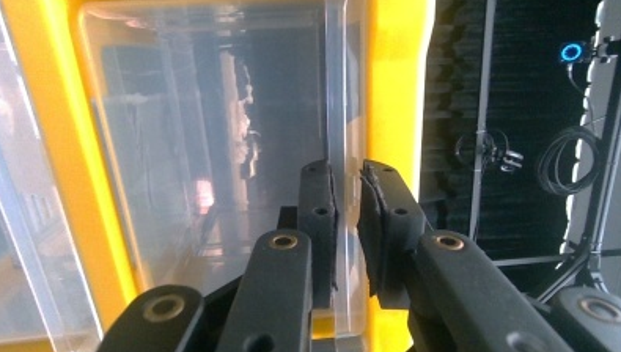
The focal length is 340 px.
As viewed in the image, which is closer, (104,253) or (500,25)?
(104,253)

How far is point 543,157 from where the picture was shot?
4.000 feet

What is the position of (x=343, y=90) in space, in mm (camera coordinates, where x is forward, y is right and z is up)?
(90, 9, 23)

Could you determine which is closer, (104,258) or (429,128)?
(104,258)

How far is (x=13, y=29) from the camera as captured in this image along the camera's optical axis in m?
0.082

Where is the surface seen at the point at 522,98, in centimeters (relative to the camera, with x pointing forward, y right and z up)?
(198.7, 125.8, 46.2)

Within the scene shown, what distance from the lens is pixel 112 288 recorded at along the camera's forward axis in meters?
0.101

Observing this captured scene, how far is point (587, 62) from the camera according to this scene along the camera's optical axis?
4.174 feet

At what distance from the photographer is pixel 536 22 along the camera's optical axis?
1.942 metres

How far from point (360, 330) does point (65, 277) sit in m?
0.092

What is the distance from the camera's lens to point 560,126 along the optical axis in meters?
2.000

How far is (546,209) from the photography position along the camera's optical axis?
2145 millimetres

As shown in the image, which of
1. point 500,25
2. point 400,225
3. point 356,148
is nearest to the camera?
point 400,225

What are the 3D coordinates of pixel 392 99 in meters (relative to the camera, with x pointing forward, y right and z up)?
(0.086, 0.021, 0.019)

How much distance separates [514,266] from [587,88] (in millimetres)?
1154

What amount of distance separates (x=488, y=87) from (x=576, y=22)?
23.97 inches

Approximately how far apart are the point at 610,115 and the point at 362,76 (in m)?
1.457

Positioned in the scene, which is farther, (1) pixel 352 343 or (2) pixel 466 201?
(2) pixel 466 201

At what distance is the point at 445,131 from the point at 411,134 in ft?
7.016

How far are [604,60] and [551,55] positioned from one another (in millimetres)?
911

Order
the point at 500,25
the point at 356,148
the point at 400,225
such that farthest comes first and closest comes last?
the point at 500,25, the point at 356,148, the point at 400,225

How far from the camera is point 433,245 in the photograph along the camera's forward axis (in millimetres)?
68

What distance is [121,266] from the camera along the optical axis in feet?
0.333
